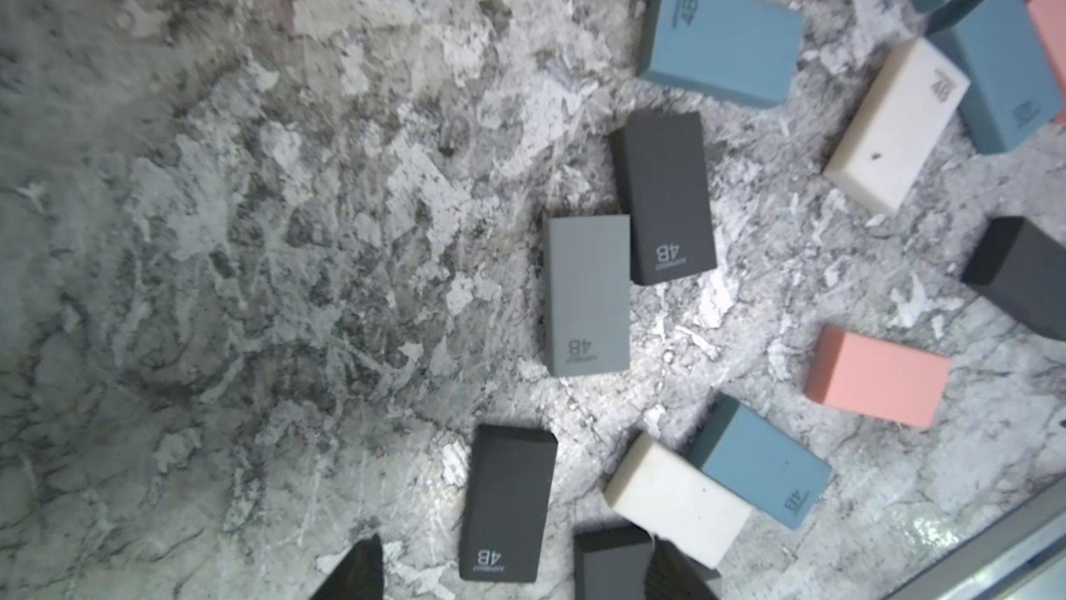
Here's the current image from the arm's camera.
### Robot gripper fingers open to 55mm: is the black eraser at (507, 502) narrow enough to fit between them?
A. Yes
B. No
A.

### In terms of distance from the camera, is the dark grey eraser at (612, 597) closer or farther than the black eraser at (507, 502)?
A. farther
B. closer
B.

